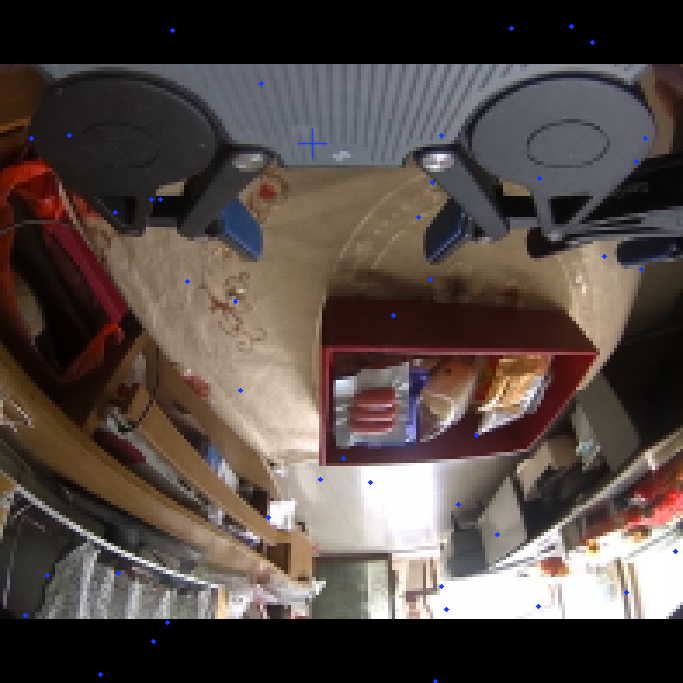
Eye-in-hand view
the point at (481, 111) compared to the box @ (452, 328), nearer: point at (481, 111)
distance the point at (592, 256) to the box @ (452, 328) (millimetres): 184
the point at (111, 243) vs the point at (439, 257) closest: point at (439, 257)
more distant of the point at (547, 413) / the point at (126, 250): point at (547, 413)
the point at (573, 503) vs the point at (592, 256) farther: point at (573, 503)
